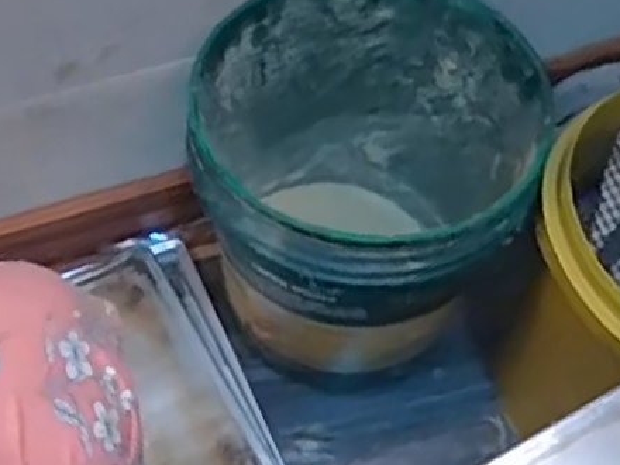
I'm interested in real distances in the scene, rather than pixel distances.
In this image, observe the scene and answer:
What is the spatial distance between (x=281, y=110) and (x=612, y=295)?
0.367 meters

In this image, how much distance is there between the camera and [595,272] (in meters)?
0.680

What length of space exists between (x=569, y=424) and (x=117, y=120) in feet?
1.664

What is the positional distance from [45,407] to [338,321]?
1.088ft

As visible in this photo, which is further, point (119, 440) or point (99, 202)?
point (99, 202)

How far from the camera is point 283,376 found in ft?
3.032

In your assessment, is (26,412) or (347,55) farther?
(347,55)

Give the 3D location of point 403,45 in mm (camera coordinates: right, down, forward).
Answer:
(89, -180, 845)

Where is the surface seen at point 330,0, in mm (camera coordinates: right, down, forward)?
(18, -209, 780)

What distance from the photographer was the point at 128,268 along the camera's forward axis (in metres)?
0.951

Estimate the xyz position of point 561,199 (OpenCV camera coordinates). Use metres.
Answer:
(0.189, -0.026, 0.691)

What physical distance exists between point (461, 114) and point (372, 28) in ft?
0.407

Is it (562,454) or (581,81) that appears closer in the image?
(562,454)

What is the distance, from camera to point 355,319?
76.8cm

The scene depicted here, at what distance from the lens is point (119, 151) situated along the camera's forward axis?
0.862 meters

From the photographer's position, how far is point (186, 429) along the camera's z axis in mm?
869

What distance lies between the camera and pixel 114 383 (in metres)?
0.538

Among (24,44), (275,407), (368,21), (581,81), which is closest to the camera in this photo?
(24,44)

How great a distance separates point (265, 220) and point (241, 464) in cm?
28.7

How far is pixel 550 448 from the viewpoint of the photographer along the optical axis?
0.505 metres

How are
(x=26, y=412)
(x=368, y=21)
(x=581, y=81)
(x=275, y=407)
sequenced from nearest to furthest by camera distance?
1. (x=26, y=412)
2. (x=368, y=21)
3. (x=275, y=407)
4. (x=581, y=81)

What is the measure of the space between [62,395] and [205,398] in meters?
0.375

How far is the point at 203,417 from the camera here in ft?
2.853
